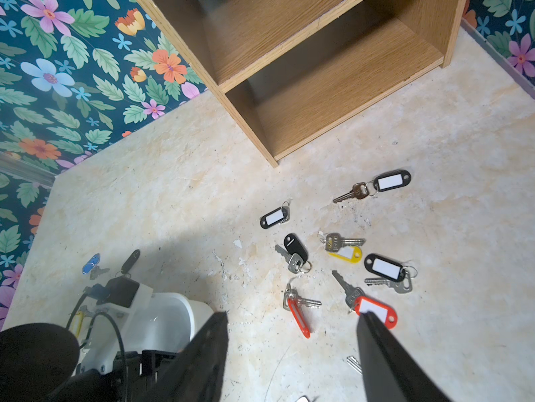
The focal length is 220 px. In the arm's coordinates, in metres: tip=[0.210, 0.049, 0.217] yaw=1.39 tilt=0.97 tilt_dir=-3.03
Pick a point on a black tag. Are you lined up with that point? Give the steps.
Black tag: pixel (294, 247)
Going straight down, the gripper lands at: (355, 318)
Gap right in the image ≈ -0.074 m
Gap up in the image ≈ 0.085 m
Image right, in the arm's axes = (cos(yaw), sin(yaw)) = (cos(1.39), sin(1.39)) = (0.180, 0.984)
Image up, in the arm's axes = (-sin(yaw), cos(yaw)) = (-0.984, 0.180)
Move = gap right × image right + gap up × image up = -0.074 × (0.180, 0.984) + 0.085 × (-0.984, 0.180) = (-0.097, -0.058) m
New position = tip + move = (0.210, 0.049) + (-0.097, -0.058) = (0.113, -0.009) m
Length of the move = √((-0.097)² + (-0.058)²) = 0.113 m
Lined up (within 0.02 m)? 0.113 ≥ 0.02, so no
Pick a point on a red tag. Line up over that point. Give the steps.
Red tag: pixel (366, 305)
Going straight down, the gripper lands at: (355, 318)
Gap right in the image ≈ 0.015 m
Gap up in the image ≈ 0.013 m
Image right, in the arm's axes = (cos(yaw), sin(yaw)) = (cos(1.39), sin(1.39)) = (0.180, 0.984)
Image up, in the arm's axes = (-sin(yaw), cos(yaw)) = (-0.984, 0.180)
Move = gap right × image right + gap up × image up = 0.015 × (0.180, 0.984) + 0.013 × (-0.984, 0.180) = (-0.010, 0.017) m
New position = tip + move = (0.210, 0.049) + (-0.010, 0.017) = (0.200, 0.066) m
Length of the move = √((-0.010)² + 0.017²) = 0.01972 m
Lined up before moving (within 0.02 m)? 0.01972 < 0.02, so yes
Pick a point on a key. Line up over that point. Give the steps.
Key: pixel (359, 191)
Going straight down, the gripper lands at: (355, 318)
Gap right in the image ≈ 0.026 m
Gap up in the image ≈ 0.153 m
Image right, in the arm's axes = (cos(yaw), sin(yaw)) = (cos(1.39), sin(1.39)) = (0.180, 0.984)
Image up, in the arm's axes = (-sin(yaw), cos(yaw)) = (-0.984, 0.180)
Move = gap right × image right + gap up × image up = 0.026 × (0.180, 0.984) + 0.153 × (-0.984, 0.180) = (-0.146, 0.053) m
New position = tip + move = (0.210, 0.049) + (-0.146, 0.053) = (0.064, 0.102) m
Length of the move = √((-0.146)² + 0.053²) = 0.155 m
Lined up before moving (within 0.02 m)? 0.155 ≥ 0.02, so no
